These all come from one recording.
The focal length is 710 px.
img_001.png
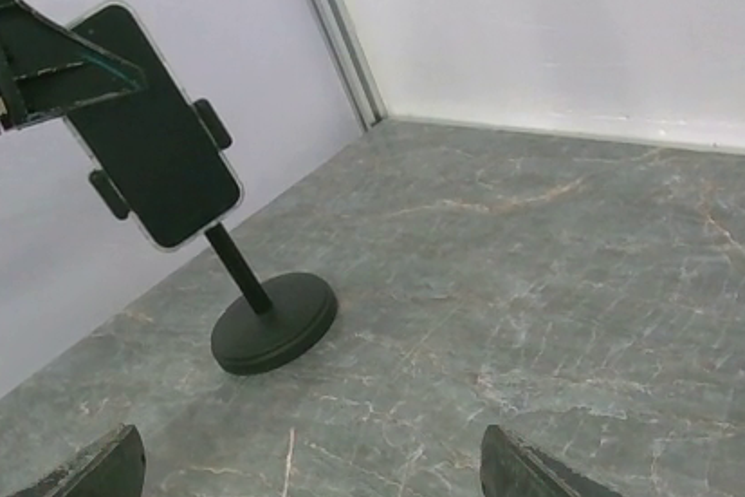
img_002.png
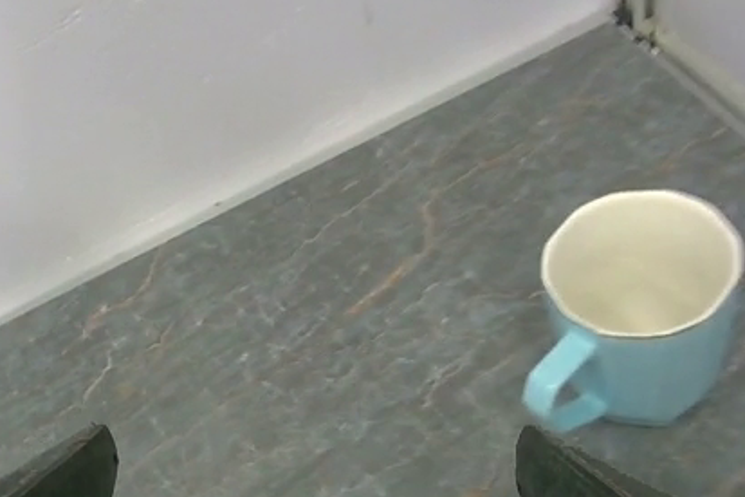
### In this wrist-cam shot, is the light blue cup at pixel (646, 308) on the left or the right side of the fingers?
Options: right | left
right

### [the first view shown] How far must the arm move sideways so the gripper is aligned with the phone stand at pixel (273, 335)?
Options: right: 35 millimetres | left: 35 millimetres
left: 35 millimetres

